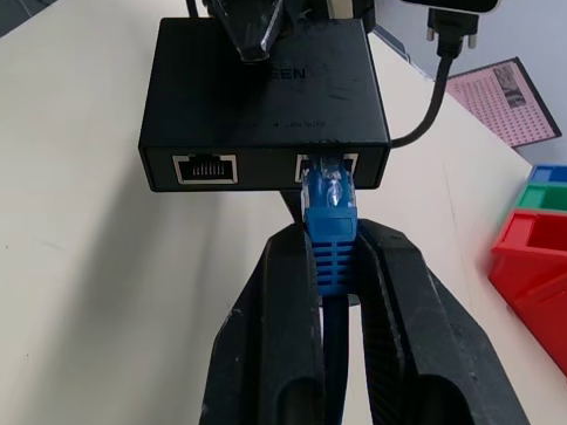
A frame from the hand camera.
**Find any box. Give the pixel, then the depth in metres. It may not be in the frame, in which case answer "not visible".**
(267, 89), 0.116 metres

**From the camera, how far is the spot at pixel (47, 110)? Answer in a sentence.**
Its depth is about 0.230 metres.

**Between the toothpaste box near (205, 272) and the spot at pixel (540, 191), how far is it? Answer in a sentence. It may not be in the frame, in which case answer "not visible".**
not visible

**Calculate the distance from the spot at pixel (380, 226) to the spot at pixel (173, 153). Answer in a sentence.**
It comes to 0.050 metres.

